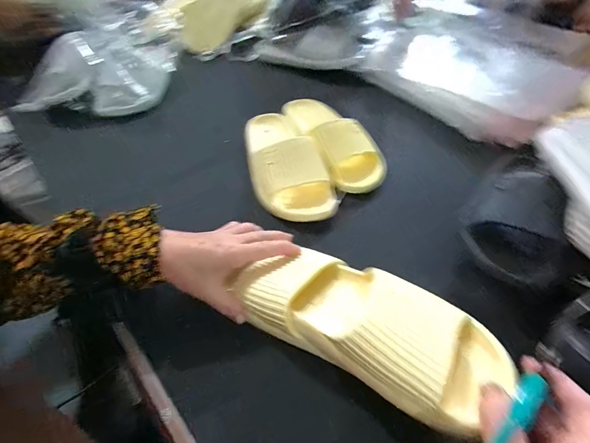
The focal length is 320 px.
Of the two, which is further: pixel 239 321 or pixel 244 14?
pixel 244 14

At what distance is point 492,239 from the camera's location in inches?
14.66

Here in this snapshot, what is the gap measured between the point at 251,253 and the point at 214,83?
1.831ft

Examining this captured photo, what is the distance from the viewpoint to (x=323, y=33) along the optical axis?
2.383ft

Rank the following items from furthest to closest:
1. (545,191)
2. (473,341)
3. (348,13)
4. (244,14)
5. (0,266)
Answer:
1. (244,14)
2. (348,13)
3. (545,191)
4. (0,266)
5. (473,341)

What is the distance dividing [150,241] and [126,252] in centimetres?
2.3

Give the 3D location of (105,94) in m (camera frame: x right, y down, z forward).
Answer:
(-0.375, -0.251, 0.630)

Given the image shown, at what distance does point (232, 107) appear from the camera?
0.756 metres

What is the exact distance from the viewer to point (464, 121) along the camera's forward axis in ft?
1.979

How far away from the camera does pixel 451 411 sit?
0.229m

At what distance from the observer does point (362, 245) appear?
1.419 feet

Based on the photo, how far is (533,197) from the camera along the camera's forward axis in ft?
1.174

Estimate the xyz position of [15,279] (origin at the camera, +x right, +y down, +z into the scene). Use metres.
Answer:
(-0.264, 0.054, 0.305)

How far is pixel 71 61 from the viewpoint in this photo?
1.975 feet

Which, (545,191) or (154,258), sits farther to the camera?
(545,191)

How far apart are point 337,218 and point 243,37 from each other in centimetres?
56.9

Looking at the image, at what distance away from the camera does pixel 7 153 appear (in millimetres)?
1765

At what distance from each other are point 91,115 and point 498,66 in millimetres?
909

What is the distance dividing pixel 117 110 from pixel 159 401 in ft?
1.808

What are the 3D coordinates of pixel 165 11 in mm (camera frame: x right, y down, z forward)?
(-300, -490, 736)

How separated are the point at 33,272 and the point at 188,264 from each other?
146 mm

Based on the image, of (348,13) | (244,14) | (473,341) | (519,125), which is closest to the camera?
(473,341)

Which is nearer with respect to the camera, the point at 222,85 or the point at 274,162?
the point at 274,162
